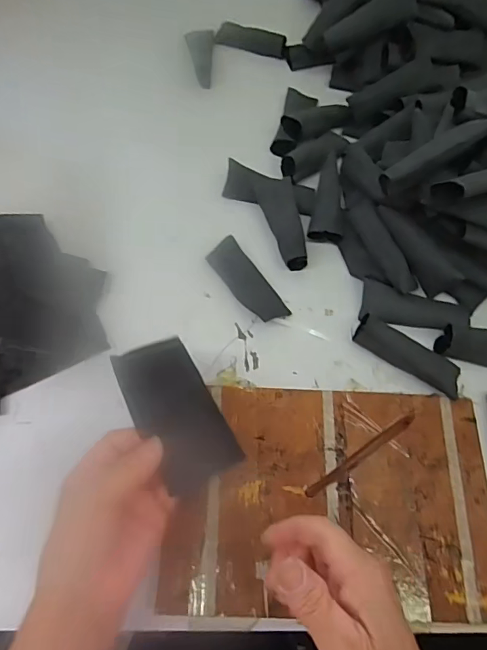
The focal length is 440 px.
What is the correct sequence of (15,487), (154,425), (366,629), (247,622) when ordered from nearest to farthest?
1. (366,629)
2. (154,425)
3. (247,622)
4. (15,487)

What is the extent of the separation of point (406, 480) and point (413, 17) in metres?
0.516

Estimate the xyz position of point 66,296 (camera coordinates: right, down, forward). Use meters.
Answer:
(-0.174, -0.028, 0.434)

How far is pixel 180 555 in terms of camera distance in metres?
0.346

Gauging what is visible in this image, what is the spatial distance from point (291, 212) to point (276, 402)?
8.09 inches

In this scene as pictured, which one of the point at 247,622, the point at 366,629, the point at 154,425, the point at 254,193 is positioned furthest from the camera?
the point at 254,193

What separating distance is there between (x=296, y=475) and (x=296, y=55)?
55.3 centimetres

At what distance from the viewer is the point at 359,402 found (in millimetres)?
404

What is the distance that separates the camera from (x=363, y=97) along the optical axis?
1.767ft

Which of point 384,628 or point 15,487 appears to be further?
point 15,487

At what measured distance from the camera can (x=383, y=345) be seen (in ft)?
1.369

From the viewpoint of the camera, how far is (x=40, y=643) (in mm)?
242

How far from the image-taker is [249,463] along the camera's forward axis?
1.233ft

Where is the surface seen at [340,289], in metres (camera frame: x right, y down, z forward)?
(0.101, -0.037, 0.463)

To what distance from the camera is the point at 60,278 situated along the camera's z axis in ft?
1.442

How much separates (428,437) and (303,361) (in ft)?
0.424

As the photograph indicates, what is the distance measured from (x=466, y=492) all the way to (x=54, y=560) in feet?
1.049

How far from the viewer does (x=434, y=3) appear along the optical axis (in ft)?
1.680

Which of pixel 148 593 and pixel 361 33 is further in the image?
pixel 361 33

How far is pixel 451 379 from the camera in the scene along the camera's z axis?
16.42 inches

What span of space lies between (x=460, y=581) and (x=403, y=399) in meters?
0.147

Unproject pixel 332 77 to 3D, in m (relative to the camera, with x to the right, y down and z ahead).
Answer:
(0.122, -0.338, 0.606)

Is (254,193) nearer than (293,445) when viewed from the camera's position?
No
